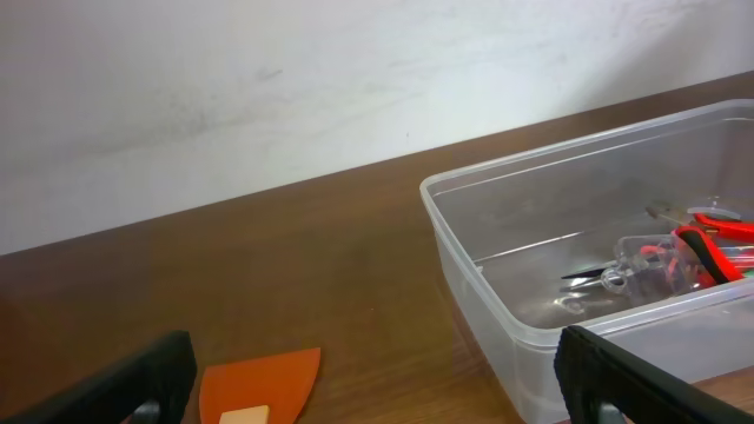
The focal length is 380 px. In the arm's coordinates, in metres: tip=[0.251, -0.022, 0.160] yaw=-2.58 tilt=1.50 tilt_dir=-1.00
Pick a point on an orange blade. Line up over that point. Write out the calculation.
Orange blade: pixel (271, 381)
Spot straight below the gripper: below the picture
Offset right in the picture ≈ -0.114 m
Offset up in the picture ≈ 0.124 m
Picture right, in the arm's axes = (cos(yaw), sin(yaw)) = (cos(-2.58), sin(-2.58)) = (-0.846, -0.533)
Picture up, in the arm's axes = (-sin(yaw), cos(yaw)) = (0.533, -0.846)
Move = offset right × picture right + offset up × picture up = -0.114 × (-0.846, -0.533) + 0.124 × (0.533, -0.846) = (0.163, -0.044) m
Goal = tip + move = (0.251, -0.022) + (0.163, -0.044) = (0.414, -0.066) m
Distance to move = √(0.163² + (-0.044)²) = 0.169 m
Lined up before moving (within 0.02 m)? 0.169 ≥ 0.02, so no
